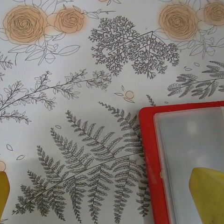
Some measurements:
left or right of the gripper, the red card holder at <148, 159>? right
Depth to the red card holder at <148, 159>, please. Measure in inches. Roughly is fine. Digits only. 6
